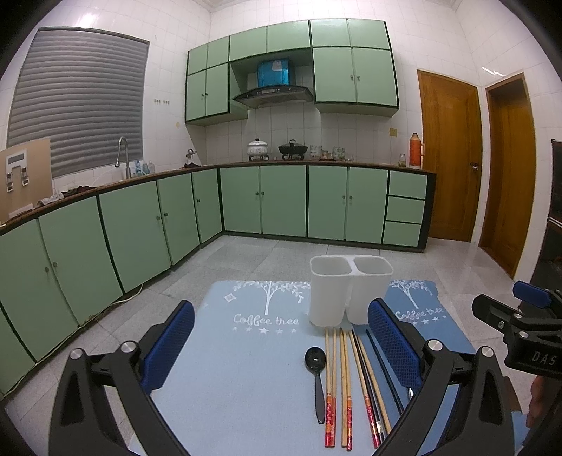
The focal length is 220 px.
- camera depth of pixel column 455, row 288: 121 centimeters
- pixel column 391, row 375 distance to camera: 26 centimeters
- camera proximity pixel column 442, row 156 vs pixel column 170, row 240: pixel column 170, row 240
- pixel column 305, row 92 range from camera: 172 centimeters
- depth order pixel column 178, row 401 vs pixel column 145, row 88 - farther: pixel column 145, row 88
